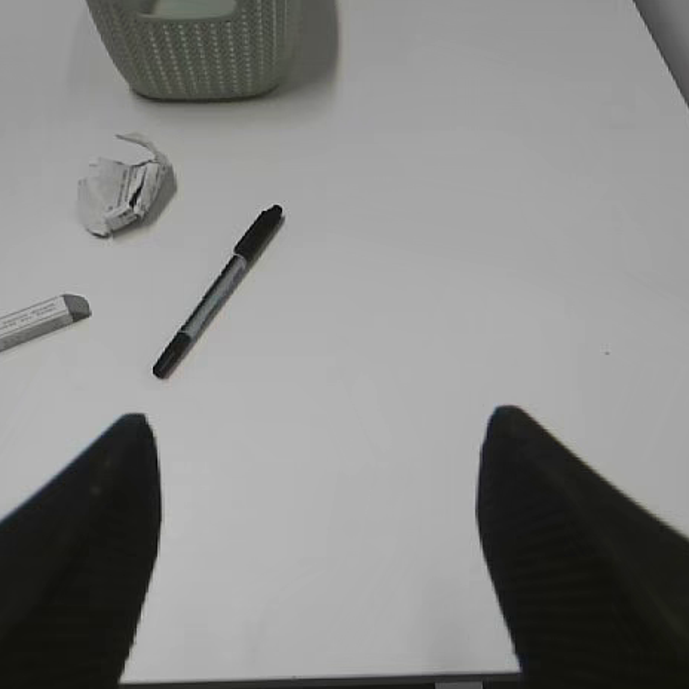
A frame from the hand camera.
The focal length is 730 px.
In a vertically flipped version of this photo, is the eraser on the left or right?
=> left
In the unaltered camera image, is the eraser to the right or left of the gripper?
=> left
